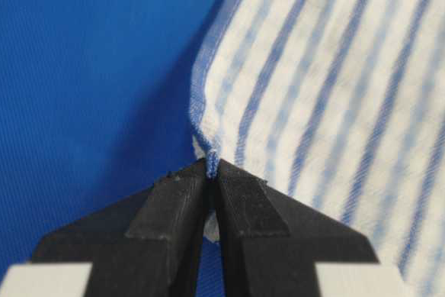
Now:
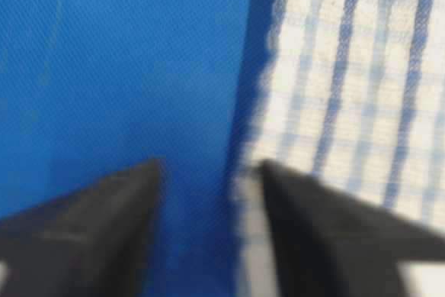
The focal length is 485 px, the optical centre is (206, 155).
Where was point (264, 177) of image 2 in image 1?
moved
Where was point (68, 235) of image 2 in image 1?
on the gripper
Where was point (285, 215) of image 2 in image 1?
on the gripper
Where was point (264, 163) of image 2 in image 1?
moved
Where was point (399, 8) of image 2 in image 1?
out of view
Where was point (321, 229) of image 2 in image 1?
on the gripper
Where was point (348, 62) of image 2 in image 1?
out of view
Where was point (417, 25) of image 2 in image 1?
out of view
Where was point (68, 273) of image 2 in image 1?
on the gripper
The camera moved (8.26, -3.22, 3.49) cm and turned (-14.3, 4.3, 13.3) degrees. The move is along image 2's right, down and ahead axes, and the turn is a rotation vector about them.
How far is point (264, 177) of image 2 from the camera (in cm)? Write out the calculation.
Match in image 1: it moved, so can't triangulate
Depth by eye ≈ 15.6 cm
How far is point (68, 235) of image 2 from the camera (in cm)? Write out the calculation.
Match in image 1: it moves with the camera, so can't triangulate
Depth by eye ≈ 9.7 cm
